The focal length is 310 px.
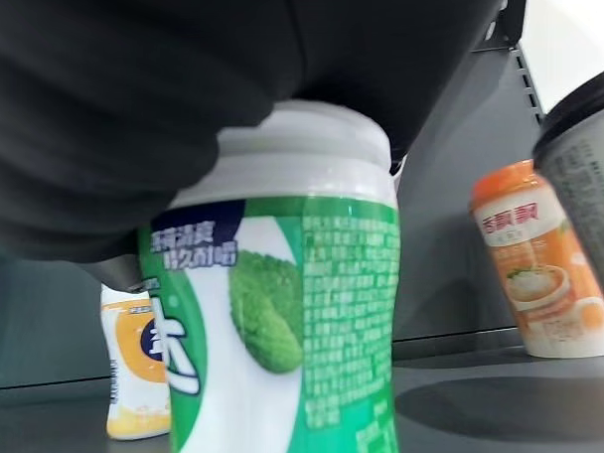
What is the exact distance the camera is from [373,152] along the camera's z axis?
0.07 m

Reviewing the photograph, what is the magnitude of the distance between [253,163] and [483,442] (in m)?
0.10

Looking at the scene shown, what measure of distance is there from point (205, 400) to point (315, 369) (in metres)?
0.03

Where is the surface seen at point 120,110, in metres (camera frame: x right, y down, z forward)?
(-0.031, -0.020, 0.054)

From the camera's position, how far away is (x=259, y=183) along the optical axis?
0.07m

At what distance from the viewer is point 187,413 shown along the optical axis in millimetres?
70

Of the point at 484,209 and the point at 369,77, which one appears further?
the point at 484,209

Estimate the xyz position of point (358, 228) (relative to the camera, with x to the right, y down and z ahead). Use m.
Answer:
(0.013, 0.001, 0.071)

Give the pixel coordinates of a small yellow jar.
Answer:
[137,377]

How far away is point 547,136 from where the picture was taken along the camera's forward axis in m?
0.13

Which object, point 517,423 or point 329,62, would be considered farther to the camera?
point 517,423

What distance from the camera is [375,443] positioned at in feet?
0.23

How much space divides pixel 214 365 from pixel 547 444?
97 mm

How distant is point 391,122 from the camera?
0.08m

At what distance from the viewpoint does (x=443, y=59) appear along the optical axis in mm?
67

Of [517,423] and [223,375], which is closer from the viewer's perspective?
[223,375]

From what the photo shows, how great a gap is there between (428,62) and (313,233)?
4.3 centimetres

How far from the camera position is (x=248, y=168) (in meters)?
0.07
